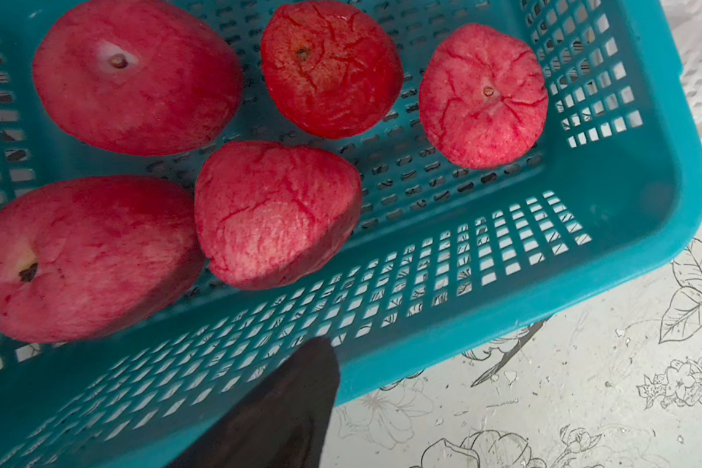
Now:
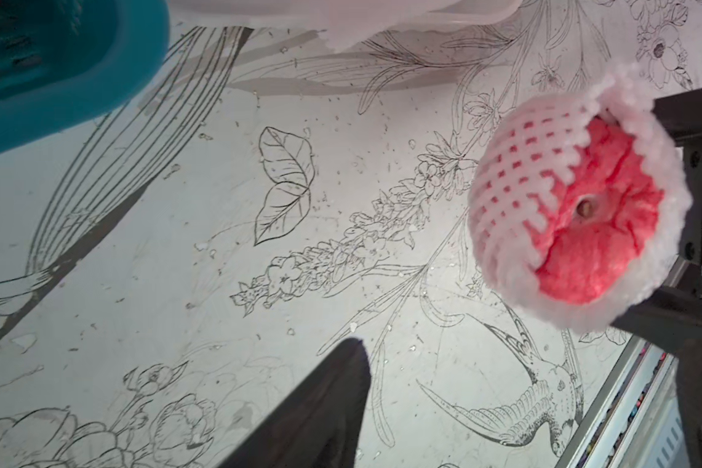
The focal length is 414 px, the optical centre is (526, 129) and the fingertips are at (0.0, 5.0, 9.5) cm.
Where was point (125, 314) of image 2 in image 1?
[566, 376]
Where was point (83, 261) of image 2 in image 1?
[547, 323]
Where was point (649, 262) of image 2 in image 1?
out of view
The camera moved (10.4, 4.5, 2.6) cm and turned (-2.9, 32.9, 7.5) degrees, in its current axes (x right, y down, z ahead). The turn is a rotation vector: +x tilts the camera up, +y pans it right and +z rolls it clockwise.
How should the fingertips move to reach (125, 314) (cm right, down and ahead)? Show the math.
Match in image 1: (566, 376)
Lens distortion: small
With the camera's turn undone = (566, 376) rotated by (2.9, -32.9, -7.5) degrees = (350, 378)
Disparity in x = 350 - 125 = 225 px
Pixels from centre = 350 - 526 = -176 px
Depth = (focal length · move right - pixels from centre · move ahead) / disparity = (414 · 10.4 - (-176) · 2.6) / 225 = (4305.6 - (-457.6)) / 225 = 4763.2 / 225 = 21.2 cm
Right of the camera ≈ -20.5 cm
Down from the camera ≈ 8.9 cm
From the fingertips = (right, down, depth) - fingertips = (-20.5, 8.9, 21.2) - (0.0, 5.0, 9.5) = (-20.5, 3.9, 11.7) cm
Between the fingers? no
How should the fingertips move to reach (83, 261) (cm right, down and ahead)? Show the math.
Match in image 1: (547, 323)
Lens distortion: small
With the camera's turn undone = (547, 323) rotated by (2.9, -32.9, -7.5) degrees = (320, 333)
Disparity in x = 320 - 83 = 237 px
Pixels from centre = 320 - 526 = -206 px
Depth = (focal length · move right - pixels from centre · move ahead) / disparity = (414 · 10.4 - (-206) · 2.6) / 237 = (4305.6 - (-535.6)) / 237 = 4841.2 / 237 = 20.4 cm
Right of the camera ≈ -21.9 cm
Down from the camera ≈ 6.2 cm
From the fingertips = (right, down, depth) - fingertips = (-21.9, 6.2, 20.4) - (0.0, 5.0, 9.5) = (-21.9, 1.2, 10.9) cm
Between the fingers? no
